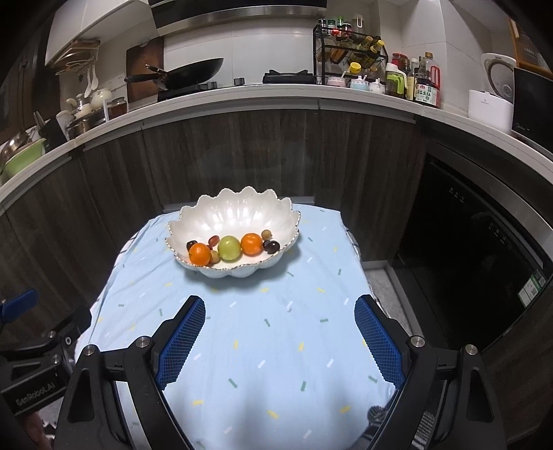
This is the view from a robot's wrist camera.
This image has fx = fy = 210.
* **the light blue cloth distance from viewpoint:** 255 mm
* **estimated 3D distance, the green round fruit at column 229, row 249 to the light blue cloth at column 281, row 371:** 245 mm
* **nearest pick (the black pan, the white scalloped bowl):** The white scalloped bowl
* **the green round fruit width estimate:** 47 mm
